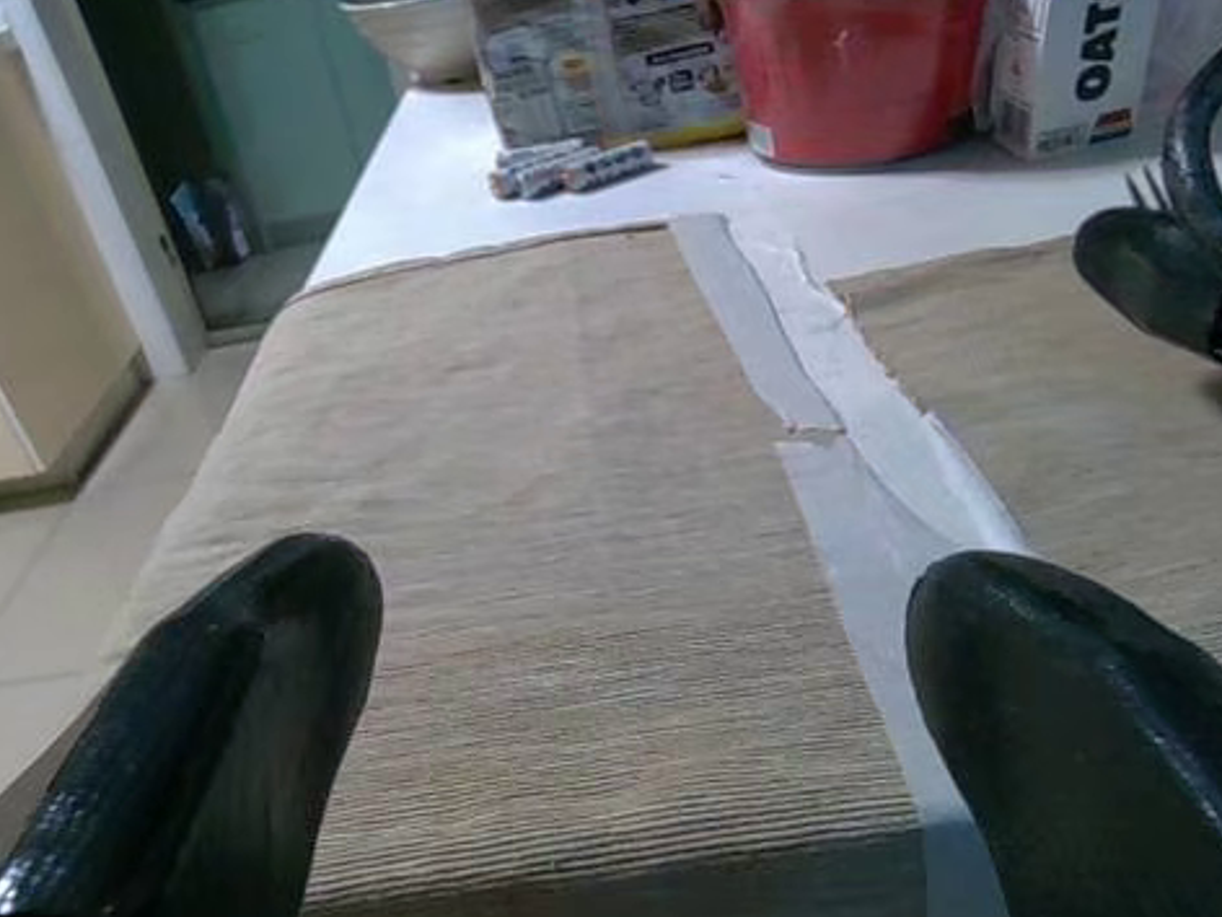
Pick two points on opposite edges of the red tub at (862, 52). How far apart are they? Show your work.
Physical size: about 9.9 cm
Opposite edges: (738, 72), (976, 35)
Apparent size = sqrt((976 - 738)^2 + (72 - 35)^2) = 241 px
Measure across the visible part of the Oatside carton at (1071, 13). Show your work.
Physical size: about 5.6 cm
Opposite edges: (1006, 2), (1154, 27)
Apparent size = sqrt((1154 - 1006)^2 + (27 - 2)^2) = 150 px
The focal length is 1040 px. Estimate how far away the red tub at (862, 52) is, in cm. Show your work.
Depth = focal length * physical size / apparent size = 1040 * 9.9 / 241 = 42.7 cm
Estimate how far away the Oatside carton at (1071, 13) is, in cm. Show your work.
Depth = focal length * physical size / apparent size = 1040 * 5.6 / 150 = 38.8 cm
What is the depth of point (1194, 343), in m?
0.26
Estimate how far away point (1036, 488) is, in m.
0.25
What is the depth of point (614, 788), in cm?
19.3
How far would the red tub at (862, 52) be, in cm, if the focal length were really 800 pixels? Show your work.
Depth = focal length * physical size / apparent size = 800 * 9.9 / 241 = 32.9 cm
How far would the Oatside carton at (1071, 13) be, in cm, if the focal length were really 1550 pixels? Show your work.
Depth = focal length * physical size / apparent size = 1550 * 5.6 / 150 = 57.9 cm
